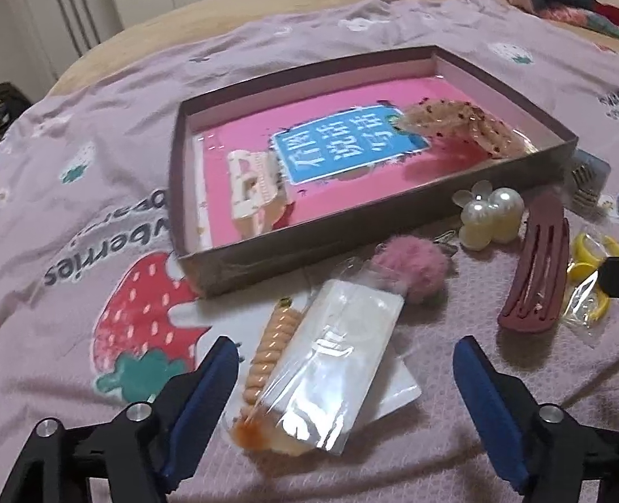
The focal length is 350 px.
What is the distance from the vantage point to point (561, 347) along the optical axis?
0.147 metres

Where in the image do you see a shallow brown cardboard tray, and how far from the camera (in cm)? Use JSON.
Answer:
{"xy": [508, 178], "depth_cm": 20.6}

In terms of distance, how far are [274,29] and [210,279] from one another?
52.3 cm

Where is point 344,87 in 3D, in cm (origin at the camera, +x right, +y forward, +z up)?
(3.6, 35.9, 18.3)

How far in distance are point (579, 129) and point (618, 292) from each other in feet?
0.867

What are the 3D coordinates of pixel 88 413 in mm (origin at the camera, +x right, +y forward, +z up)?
(-133, 160, -94)

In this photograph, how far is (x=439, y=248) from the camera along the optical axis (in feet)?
0.591

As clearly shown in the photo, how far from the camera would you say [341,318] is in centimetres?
15.0

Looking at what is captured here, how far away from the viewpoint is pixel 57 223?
10.94 inches

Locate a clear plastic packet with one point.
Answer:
[333,364]

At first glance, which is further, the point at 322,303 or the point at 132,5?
the point at 132,5

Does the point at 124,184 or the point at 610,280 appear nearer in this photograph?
the point at 610,280

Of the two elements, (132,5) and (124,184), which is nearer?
(124,184)

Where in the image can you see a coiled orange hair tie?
(270, 347)

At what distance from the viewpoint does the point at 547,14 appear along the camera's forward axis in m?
0.591

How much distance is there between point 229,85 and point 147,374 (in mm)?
286

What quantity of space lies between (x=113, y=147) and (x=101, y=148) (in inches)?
0.92

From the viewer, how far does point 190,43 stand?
1.830 feet

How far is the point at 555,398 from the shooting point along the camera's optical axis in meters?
0.130

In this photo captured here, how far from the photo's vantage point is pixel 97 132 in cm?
38.1
